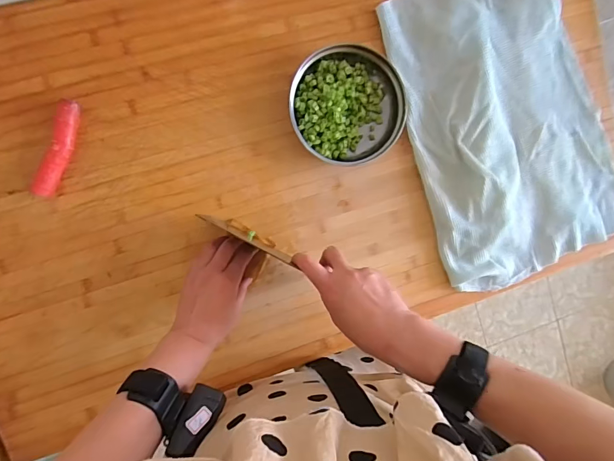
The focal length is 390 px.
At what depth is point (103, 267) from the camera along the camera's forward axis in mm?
519

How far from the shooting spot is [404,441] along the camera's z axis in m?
0.266

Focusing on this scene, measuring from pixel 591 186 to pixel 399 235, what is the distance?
0.331 meters

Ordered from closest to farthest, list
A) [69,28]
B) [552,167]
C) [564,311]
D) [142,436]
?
[142,436] < [69,28] < [552,167] < [564,311]

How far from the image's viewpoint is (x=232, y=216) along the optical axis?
0.539 metres

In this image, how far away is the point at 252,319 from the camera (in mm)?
559

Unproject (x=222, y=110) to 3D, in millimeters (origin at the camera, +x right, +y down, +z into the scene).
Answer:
(-114, -162, 527)

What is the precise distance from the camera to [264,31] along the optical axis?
0.531 meters

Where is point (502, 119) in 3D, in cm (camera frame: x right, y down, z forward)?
(28.3, -16.1, 56.6)

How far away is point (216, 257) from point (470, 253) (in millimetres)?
371

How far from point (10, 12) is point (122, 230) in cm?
30.0

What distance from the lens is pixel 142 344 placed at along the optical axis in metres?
0.537

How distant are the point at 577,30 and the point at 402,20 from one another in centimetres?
29.7

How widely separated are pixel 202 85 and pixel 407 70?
284 mm

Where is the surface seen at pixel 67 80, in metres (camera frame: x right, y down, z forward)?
(-0.306, -0.191, 0.497)

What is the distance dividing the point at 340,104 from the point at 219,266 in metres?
0.266

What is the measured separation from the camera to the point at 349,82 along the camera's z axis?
52.8cm

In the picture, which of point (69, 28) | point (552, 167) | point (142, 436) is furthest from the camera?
point (552, 167)

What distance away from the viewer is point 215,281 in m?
0.464

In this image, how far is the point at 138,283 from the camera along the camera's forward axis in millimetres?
532

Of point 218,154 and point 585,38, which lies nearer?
point 218,154

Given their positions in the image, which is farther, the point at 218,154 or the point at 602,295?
the point at 602,295

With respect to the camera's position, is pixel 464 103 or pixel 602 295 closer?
pixel 464 103
